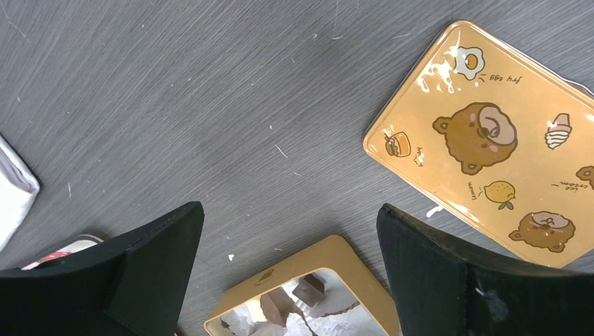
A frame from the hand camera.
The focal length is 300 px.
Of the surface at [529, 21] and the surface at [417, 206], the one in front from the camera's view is the surface at [529, 21].
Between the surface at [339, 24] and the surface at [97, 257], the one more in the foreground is the surface at [97, 257].
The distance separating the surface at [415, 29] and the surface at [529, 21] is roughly 7cm.
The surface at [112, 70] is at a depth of 31cm.
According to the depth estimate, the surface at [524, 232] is 24cm from the camera.
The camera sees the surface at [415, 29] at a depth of 22cm.
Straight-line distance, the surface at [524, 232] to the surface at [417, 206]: 8cm.
